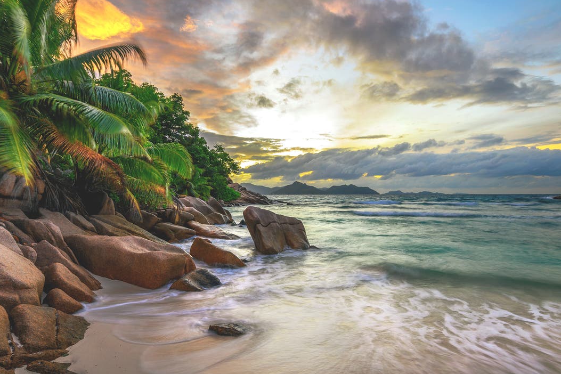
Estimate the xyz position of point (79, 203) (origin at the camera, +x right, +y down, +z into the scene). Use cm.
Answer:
(-657, 57, 983)

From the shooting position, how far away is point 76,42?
35.9 ft

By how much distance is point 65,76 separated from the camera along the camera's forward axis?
27.6 feet

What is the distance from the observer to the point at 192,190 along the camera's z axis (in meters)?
25.6

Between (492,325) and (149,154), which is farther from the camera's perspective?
(149,154)

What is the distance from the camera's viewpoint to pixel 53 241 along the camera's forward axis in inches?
228

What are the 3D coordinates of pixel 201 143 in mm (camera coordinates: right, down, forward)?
(-7981, -4242, 30550)

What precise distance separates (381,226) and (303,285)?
14.7m

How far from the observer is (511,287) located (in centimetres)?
615

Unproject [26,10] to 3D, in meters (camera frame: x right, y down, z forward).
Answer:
(-6.77, -4.67, 8.40)

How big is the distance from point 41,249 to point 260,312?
373 cm

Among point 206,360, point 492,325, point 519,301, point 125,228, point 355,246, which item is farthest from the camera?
point 355,246

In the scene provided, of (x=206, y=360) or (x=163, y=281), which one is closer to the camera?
(x=206, y=360)

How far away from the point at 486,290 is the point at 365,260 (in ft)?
10.7

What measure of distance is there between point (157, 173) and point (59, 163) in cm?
394

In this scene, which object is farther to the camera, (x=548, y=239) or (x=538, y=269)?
(x=548, y=239)

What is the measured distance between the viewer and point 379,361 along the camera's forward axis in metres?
3.17

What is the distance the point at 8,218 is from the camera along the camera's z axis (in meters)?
6.17

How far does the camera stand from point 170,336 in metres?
3.67

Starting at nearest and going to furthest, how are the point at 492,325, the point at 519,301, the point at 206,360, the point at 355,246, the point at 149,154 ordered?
1. the point at 206,360
2. the point at 492,325
3. the point at 519,301
4. the point at 355,246
5. the point at 149,154

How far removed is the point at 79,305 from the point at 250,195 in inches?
2496

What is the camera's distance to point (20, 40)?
6.71 meters

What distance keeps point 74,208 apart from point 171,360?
8214mm
